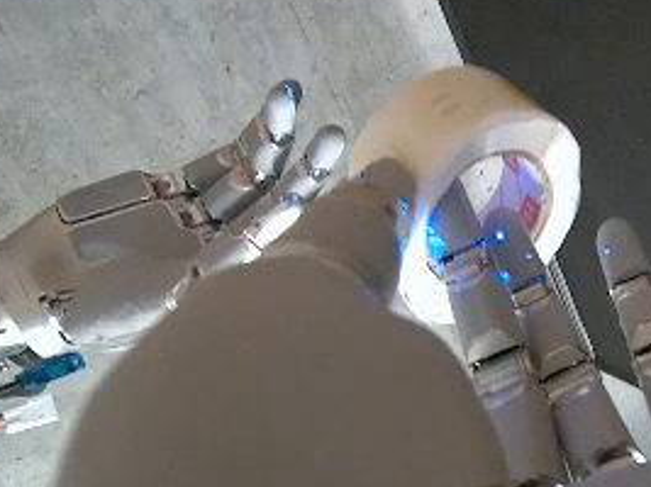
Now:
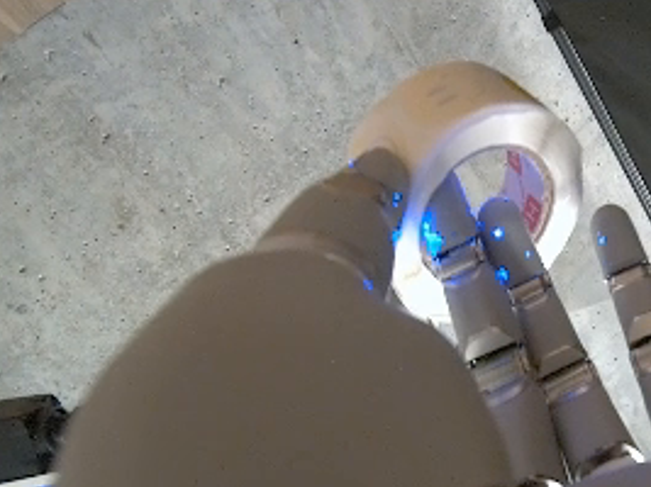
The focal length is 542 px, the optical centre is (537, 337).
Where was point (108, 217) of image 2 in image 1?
out of view
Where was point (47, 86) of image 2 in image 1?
out of view
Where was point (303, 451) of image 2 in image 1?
on the gripper
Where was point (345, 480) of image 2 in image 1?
on the gripper
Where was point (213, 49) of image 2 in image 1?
[135, 60]
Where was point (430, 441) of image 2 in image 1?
on the gripper
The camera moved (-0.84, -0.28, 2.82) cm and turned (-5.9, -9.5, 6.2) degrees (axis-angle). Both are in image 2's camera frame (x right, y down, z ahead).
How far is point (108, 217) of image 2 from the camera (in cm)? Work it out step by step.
In image 1: out of view, so can't triangulate
Depth by eye: about 71.7 cm
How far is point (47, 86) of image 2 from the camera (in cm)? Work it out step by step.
In image 1: out of view, so can't triangulate
Depth by eye: about 65.8 cm
